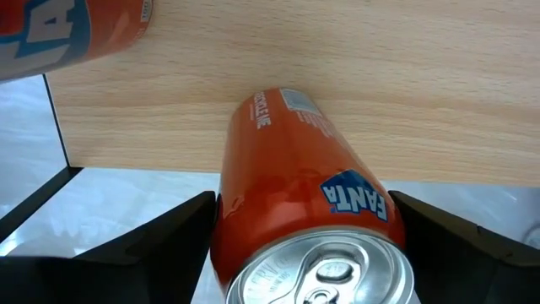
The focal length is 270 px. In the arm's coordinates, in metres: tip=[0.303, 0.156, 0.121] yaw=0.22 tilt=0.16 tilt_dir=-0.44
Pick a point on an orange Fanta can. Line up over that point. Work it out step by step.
Orange Fanta can: at (308, 210)
Spot straight below the gripper: (297, 202)
Error right in the picture ≈ -0.005 m (measured in the arm's xy plane; from this camera angle, the point appears right of the landing spot)
Error up in the picture ≈ 0.021 m (measured in the arm's xy plane; from this camera angle, the point appears below the landing spot)
Picture right, in the arm's axes = (cos(yaw), sin(yaw)) = (cos(0.22), sin(0.22)) = (0.976, 0.218)
Picture up, in the arm's axes = (-sin(yaw), cos(yaw)) = (-0.218, 0.976)
Move = error right × picture right + error up × picture up = -0.005 × (0.976, 0.218) + 0.021 × (-0.218, 0.976) = (-0.009, 0.019) m
Goal = tip + move = (0.303, 0.156) + (-0.009, 0.019) = (0.294, 0.175) m
Distance to move = √((-0.009)² + 0.019²) = 0.021 m
Lined up before the move (within 0.02 m)? 0.021 ≥ 0.02, so no
